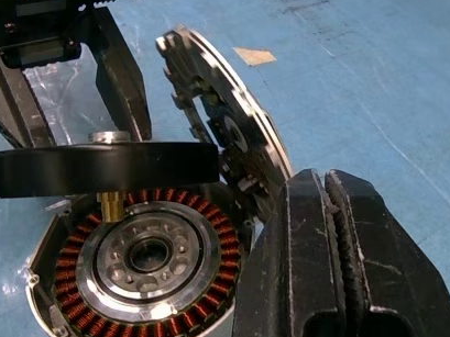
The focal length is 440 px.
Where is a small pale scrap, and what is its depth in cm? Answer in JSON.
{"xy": [254, 55], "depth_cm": 35.3}
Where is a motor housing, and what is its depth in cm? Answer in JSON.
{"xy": [145, 265], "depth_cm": 18.1}
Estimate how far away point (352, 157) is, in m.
0.280
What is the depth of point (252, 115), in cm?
12.4
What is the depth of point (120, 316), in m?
0.165
